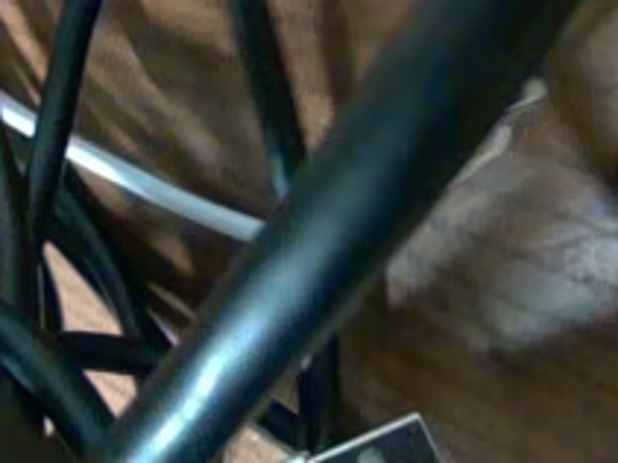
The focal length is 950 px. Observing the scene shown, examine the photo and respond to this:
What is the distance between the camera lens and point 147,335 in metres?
0.140

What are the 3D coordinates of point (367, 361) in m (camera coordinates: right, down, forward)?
(0.007, 0.015, 0.110)

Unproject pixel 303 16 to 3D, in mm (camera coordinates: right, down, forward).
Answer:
(-1, -22, 101)

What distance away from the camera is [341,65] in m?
0.100

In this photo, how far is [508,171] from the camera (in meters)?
0.090

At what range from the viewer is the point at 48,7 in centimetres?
13.6

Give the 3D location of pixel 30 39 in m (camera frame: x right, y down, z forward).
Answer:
(-0.042, -0.028, 0.142)

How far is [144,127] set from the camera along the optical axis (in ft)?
0.414

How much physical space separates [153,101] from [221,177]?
1.4 centimetres

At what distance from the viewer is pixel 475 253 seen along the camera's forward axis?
9.5 cm

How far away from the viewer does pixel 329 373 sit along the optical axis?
109 millimetres

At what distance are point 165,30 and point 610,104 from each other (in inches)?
2.26

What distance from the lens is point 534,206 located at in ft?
0.292

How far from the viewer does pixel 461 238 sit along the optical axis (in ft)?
0.315

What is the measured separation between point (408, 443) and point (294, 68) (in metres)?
0.041

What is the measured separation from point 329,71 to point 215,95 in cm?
1.9
